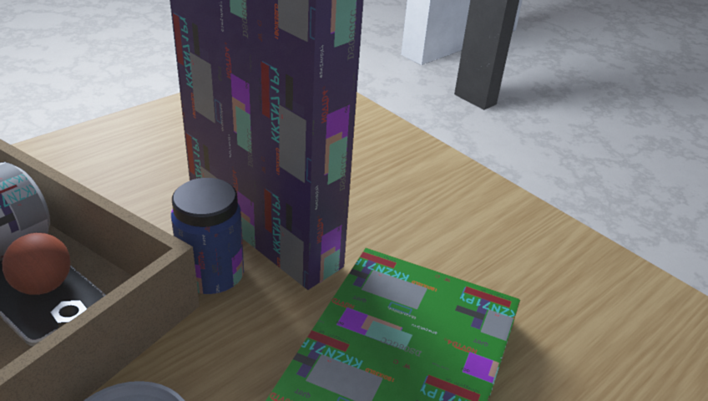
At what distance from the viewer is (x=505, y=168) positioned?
2019 mm

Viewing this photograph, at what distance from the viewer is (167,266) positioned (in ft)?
1.822

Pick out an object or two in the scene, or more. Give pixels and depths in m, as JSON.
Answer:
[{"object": "jar", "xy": [210, 231], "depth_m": 0.582}, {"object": "ball", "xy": [36, 263], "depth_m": 0.572}]

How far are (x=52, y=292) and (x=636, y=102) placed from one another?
2.296m

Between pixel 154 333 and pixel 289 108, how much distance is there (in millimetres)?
231

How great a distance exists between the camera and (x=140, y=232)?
1.939ft

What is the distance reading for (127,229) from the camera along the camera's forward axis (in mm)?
602

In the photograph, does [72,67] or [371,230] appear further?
[72,67]

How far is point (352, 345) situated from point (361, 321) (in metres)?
0.029

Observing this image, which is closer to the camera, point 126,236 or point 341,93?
point 341,93

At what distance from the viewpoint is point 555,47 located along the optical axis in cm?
278.7

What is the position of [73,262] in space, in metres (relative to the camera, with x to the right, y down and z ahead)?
(-0.279, 0.062, 0.652)

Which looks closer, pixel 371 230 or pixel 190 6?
pixel 190 6

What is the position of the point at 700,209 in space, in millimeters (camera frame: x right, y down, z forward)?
(1012, 26, 1912)

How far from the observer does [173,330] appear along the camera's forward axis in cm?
59.5

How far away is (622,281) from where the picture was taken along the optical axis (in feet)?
2.245

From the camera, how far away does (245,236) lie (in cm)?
69.2

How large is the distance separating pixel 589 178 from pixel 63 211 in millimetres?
1683
